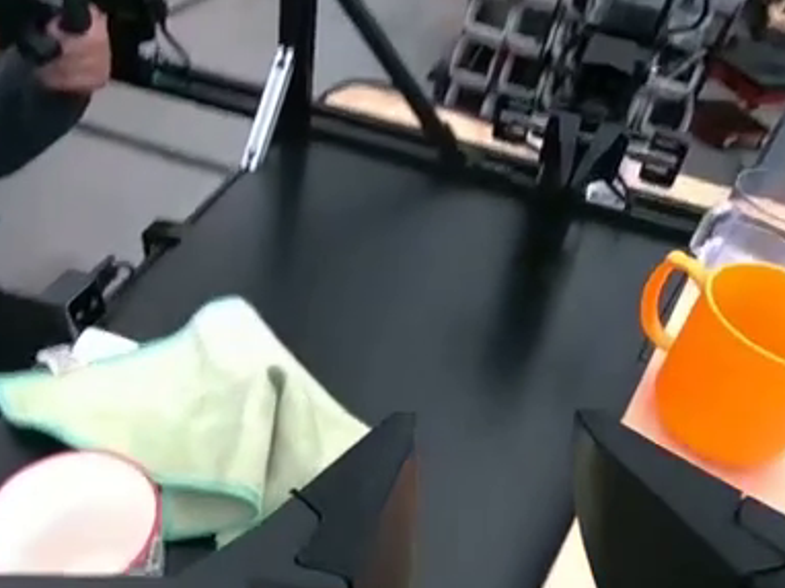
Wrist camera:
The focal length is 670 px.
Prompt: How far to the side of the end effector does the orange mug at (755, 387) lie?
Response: Something like 0.153 metres to the right.

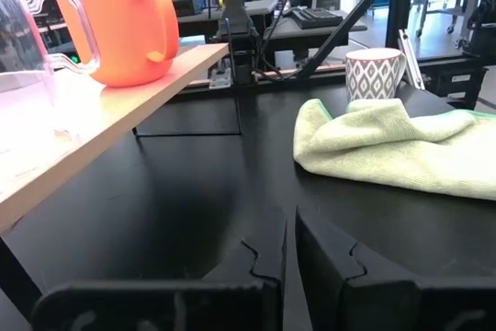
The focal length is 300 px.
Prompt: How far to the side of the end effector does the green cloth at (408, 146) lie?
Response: Something like 0.166 metres to the right.

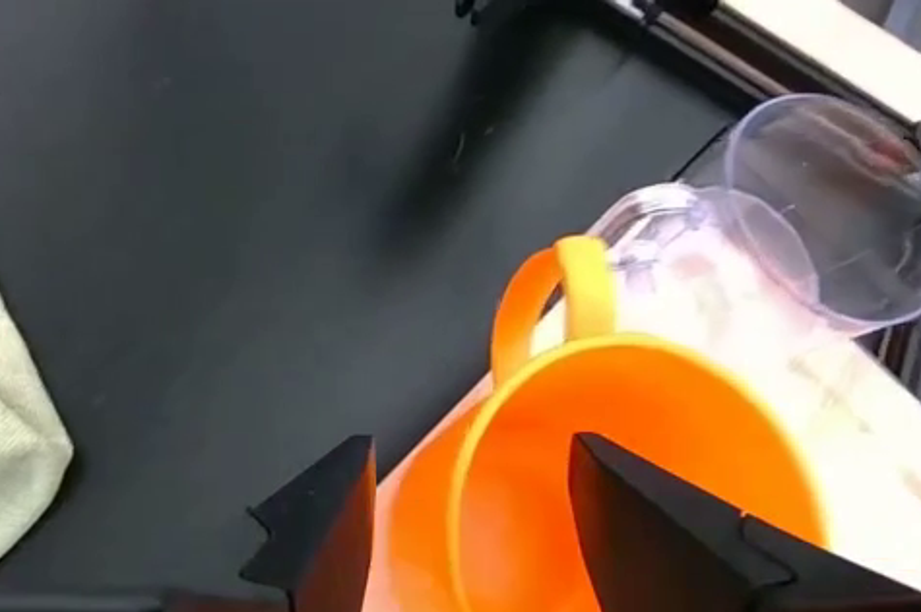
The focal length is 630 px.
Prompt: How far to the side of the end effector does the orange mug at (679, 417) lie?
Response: Something like 0.057 metres to the right.

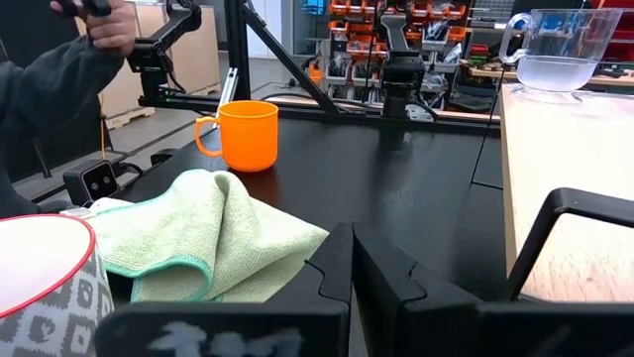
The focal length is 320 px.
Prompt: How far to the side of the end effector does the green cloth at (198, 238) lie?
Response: Something like 0.105 metres to the left.

